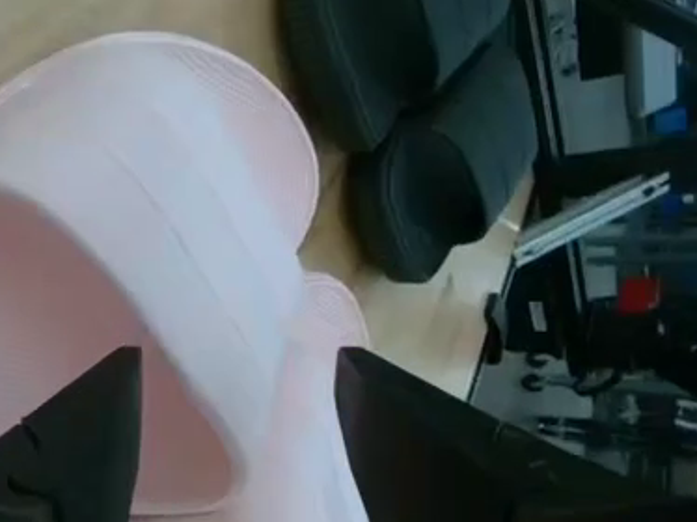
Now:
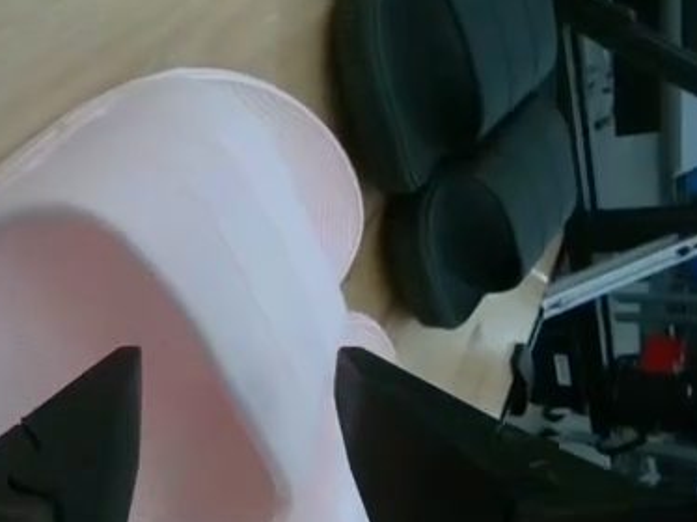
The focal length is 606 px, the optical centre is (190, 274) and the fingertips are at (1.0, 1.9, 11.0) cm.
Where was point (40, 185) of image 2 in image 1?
out of view
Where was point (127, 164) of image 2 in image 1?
[55, 136]
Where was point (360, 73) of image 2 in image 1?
[309, 30]
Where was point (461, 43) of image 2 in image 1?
out of view
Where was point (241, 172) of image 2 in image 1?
[179, 137]
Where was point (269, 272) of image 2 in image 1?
[214, 238]
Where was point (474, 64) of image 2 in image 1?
[426, 15]
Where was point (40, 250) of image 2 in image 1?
out of view
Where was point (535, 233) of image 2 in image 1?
[499, 183]
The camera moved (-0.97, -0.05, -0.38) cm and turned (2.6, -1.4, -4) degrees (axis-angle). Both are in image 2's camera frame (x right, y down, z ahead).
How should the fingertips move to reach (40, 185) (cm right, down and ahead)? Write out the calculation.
Match in image 1: out of view, so can't triangulate
Depth ≈ 13.2 cm
Right of the camera = (x - centre x) × depth / focal length = (40 - 190) × 13.2 / 606 = -3.3 cm
Down from the camera = (y - centre y) × depth / focal length = (185 - 274) × 13.2 / 606 = -1.9 cm
From the fingertips = (right, down, depth) - fingertips = (-3.3, -1.9, 13.2) - (1.0, 1.9, 11.0) = (-4.3, -3.8, 2.2) cm
Between the fingers? no
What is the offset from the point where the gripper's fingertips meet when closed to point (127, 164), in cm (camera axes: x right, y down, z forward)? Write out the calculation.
Match in image 1: (55, 136)
Lens distortion: small
With the camera's turn undone = (55, 136) rotated by (-2.6, 1.4, 4) degrees = (80, 157)
Shift in x = 80 - 127 = -47 px
Pixels from centre = 80 - 190 = -110 px
Depth = (focal length × move right - pixels from centre × move ahead) / shift = (606 × (-0.97) - (-110) × (-0.38)) / (-47) = (-587.82 - 41.8) / (-47) = -629.62 / (-47) = 13.4 cm
Right of the camera = (x - centre x) × depth / focal length = (127 - 190) × 13.4 / 606 = -1.4 cm
Down from the camera = (y - centre y) × depth / focal length = (164 - 274) × 13.4 / 606 = -2.4 cm
From the fingertips = (right, down, depth) - fingertips = (-1.4, -2.4, 13.4) - (1.0, 1.9, 11.0) = (-2.4, -4.3, 2.4) cm
Between the fingers? no
